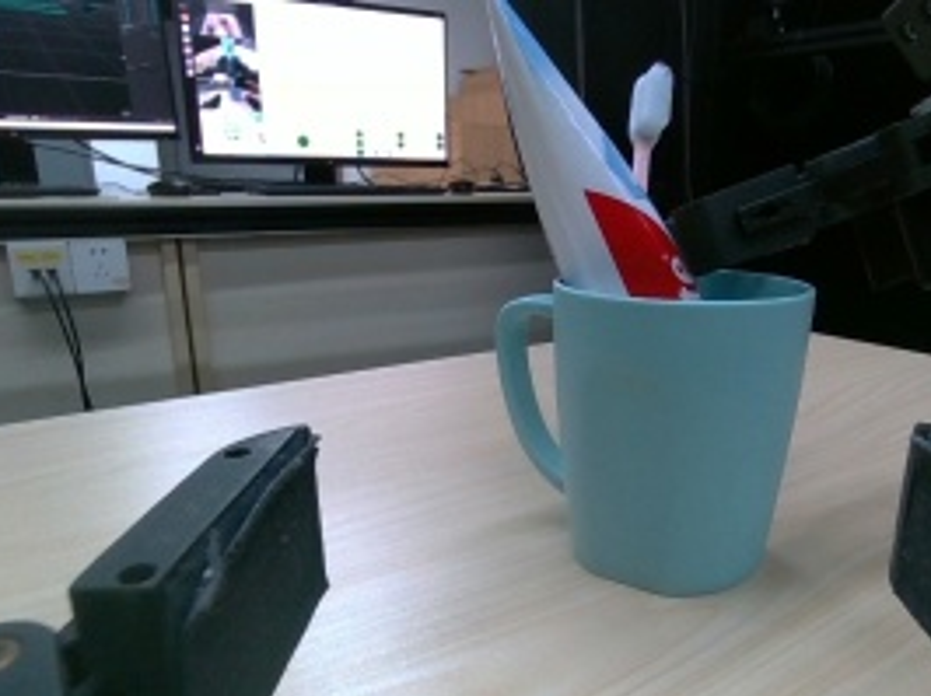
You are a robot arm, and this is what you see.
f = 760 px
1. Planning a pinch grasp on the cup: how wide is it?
Approximately 9.8 centimetres.
